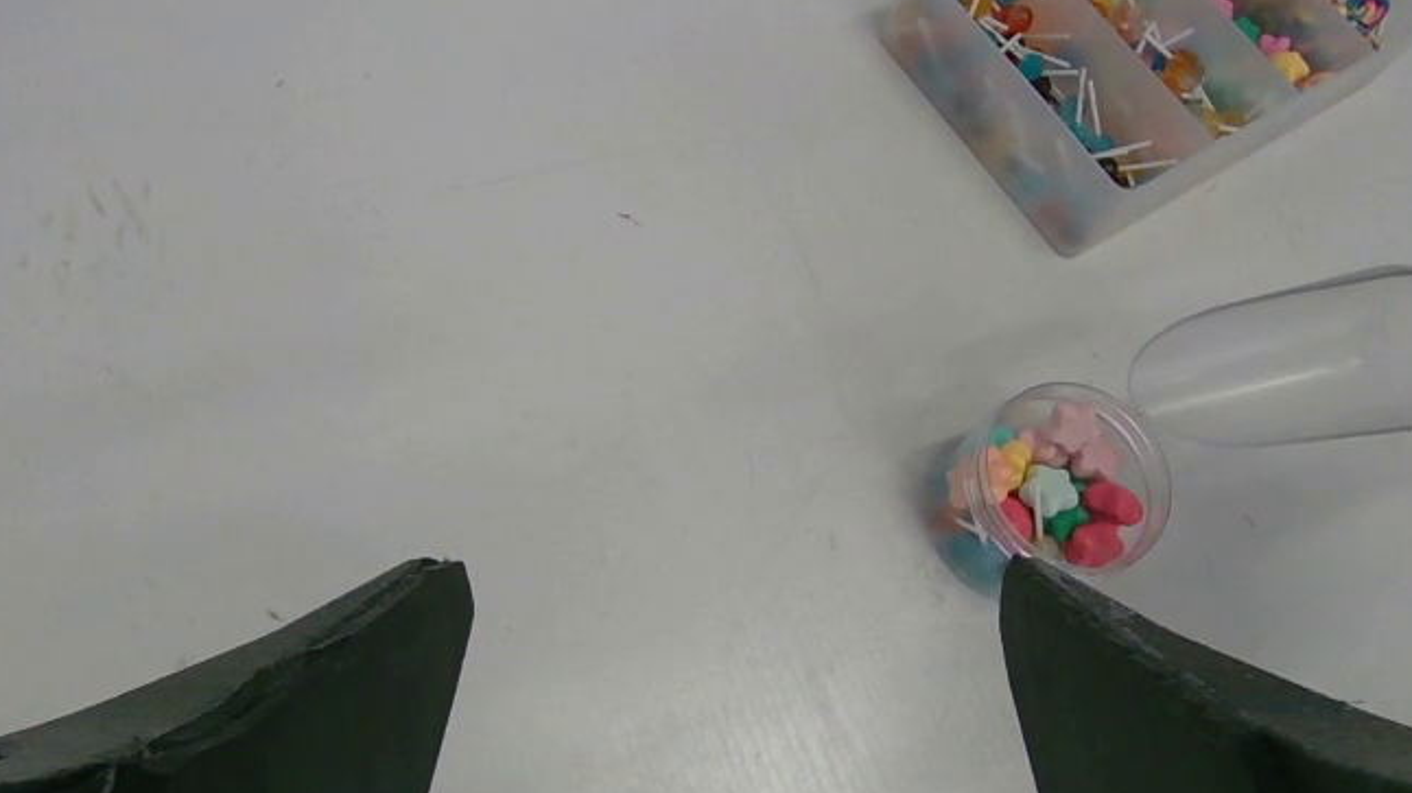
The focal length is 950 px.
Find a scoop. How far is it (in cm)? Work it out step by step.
Location: (1360, 354)
Opposite edges: (1383, 270), (1401, 428)
Apparent size = √((1401 - 1383)² + (428 - 270)²) = 159 px
True size ≈ 6.0 cm
Depth = focal length · true size / apparent size = 950 · 6.0 / 159 = 35.8 cm
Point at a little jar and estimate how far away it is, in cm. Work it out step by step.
Location: (1050, 486)
Opposite edges: (927, 508), (1163, 462)
Apparent size = √((1163 - 927)² + (508 - 462)²) = 240 px
True size ≈ 10.2 cm
Depth = focal length · true size / apparent size = 950 · 10.2 / 240 = 40.4 cm
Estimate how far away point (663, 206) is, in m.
0.47
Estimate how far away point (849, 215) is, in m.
0.48
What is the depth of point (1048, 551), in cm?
39.5
